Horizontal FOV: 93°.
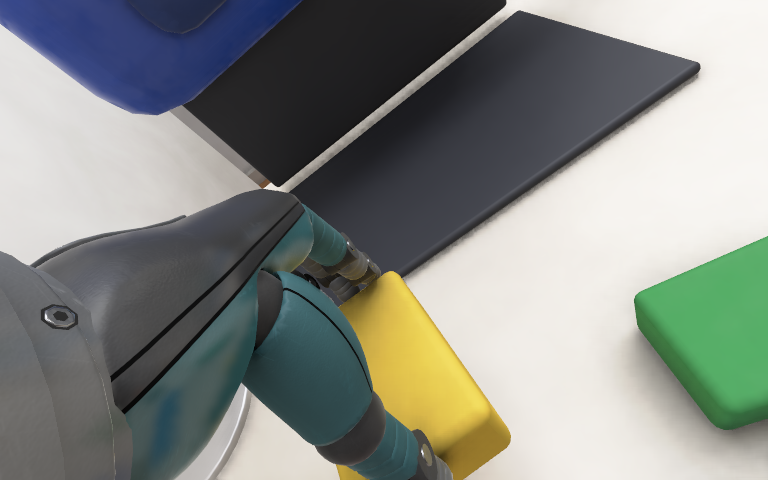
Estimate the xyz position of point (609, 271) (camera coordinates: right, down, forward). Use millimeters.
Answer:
(169, 24, 271)

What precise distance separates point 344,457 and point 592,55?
44.7 centimetres

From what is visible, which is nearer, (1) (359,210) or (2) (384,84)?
(1) (359,210)

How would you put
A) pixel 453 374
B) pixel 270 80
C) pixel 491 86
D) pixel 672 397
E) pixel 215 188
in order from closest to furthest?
pixel 453 374 → pixel 672 397 → pixel 491 86 → pixel 270 80 → pixel 215 188

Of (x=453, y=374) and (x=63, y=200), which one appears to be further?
(x=63, y=200)

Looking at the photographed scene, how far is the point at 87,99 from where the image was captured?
1.154 metres

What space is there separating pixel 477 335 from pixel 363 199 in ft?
0.767

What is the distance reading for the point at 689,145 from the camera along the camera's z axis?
0.290 meters

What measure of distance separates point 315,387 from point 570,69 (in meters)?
0.432

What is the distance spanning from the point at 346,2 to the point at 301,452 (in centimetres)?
51.5

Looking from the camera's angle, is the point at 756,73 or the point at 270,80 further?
the point at 270,80

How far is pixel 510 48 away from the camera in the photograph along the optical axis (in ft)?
1.540

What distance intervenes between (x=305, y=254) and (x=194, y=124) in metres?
2.440

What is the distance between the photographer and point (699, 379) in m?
0.177

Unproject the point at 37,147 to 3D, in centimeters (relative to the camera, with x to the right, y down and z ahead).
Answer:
(-84.1, -22.4, 87.9)

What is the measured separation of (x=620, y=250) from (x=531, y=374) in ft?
0.380

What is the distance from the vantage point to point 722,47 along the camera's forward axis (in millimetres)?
321

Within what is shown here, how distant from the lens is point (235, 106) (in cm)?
50.2

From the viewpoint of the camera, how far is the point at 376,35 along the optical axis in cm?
49.9

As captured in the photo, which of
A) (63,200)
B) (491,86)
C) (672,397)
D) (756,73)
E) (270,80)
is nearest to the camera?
(672,397)

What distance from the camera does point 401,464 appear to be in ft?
0.362

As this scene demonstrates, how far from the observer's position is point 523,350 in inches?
10.76

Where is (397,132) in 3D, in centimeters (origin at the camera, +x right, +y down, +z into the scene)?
(1.9, -15.0, 50.5)
